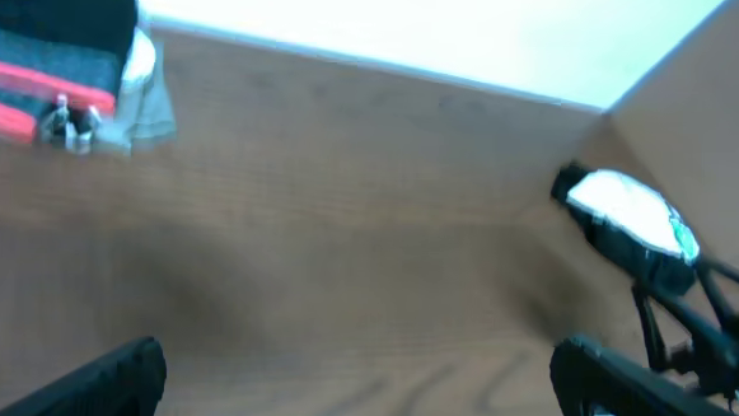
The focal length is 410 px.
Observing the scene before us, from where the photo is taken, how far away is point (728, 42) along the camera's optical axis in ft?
2.762

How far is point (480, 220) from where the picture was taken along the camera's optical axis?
600mm

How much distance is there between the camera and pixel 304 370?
0.374m

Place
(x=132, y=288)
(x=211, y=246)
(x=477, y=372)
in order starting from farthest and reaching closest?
(x=477, y=372)
(x=211, y=246)
(x=132, y=288)

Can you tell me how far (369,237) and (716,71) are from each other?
2.802ft

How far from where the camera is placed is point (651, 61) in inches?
37.37

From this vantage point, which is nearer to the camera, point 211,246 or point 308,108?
point 211,246

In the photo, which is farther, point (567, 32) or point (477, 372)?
point (567, 32)

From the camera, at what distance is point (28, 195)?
362 mm

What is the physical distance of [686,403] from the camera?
0.204 ft

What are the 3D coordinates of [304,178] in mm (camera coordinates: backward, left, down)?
(-509, 80, -36)

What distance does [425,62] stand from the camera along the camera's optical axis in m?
0.774

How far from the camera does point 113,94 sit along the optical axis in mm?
366

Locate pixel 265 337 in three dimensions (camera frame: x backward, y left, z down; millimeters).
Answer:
(-378, 96, 120)

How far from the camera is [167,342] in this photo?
0.341 m

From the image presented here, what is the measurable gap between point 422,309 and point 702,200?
2.473 ft

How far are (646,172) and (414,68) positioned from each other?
59.7 cm

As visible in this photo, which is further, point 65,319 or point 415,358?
point 415,358

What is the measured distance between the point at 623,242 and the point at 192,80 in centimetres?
67.3

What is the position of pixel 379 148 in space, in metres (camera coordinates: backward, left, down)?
(-0.602, -0.015, -0.087)

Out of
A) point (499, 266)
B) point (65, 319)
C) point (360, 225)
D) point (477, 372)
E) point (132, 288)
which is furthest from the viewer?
point (499, 266)

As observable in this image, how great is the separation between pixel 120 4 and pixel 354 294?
0.368 m

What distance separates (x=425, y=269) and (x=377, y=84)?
0.344m
